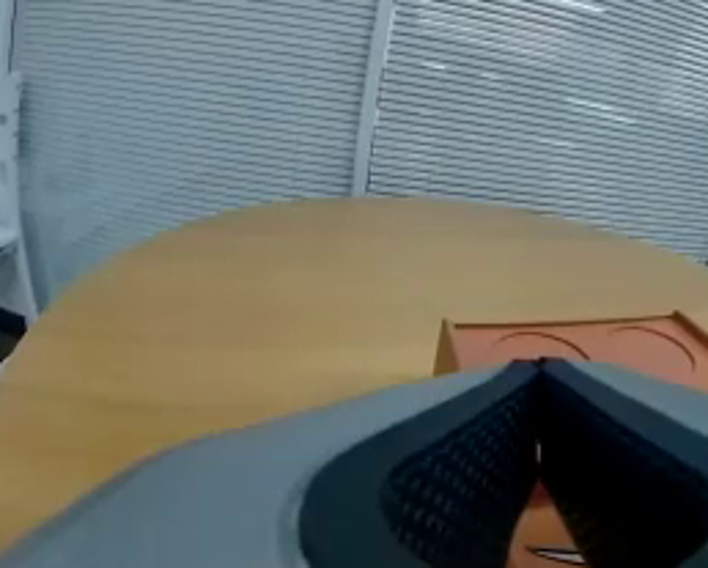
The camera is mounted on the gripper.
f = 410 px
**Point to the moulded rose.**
not in the image

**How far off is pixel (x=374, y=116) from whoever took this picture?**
95.1 cm

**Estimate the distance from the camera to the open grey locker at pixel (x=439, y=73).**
not in this picture

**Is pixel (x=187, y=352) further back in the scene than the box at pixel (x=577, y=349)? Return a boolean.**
true

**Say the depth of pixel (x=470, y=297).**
54.2 cm

